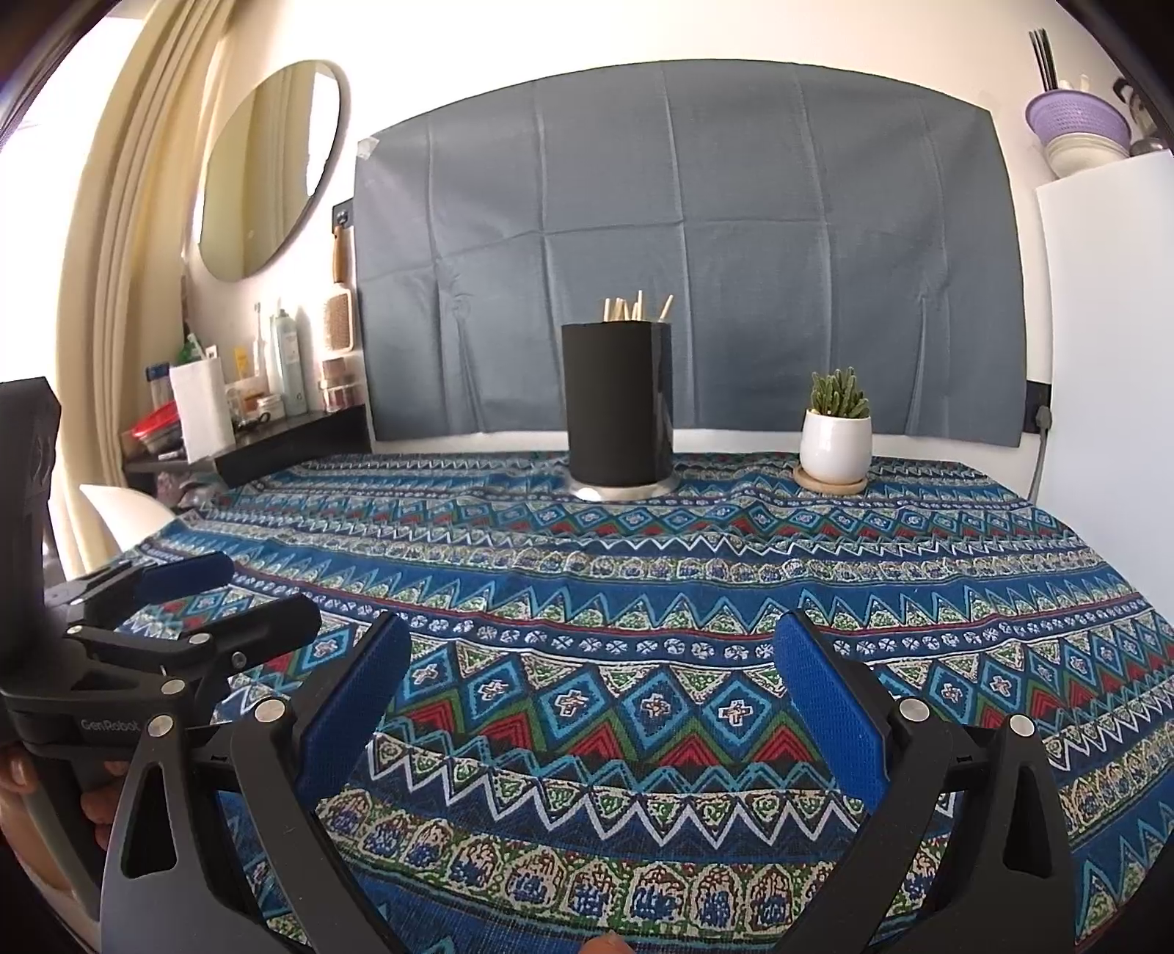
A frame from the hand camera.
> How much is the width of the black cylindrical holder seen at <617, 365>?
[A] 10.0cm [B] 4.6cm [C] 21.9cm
A
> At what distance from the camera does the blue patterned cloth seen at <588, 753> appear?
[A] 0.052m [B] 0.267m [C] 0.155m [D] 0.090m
C
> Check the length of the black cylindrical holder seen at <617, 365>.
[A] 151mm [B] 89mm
A
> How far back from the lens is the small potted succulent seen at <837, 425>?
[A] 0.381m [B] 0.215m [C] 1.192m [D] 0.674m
A
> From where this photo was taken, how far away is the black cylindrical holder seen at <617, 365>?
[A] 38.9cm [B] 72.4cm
A
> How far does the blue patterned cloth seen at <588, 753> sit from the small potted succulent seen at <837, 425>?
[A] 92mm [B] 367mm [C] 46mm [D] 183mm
B
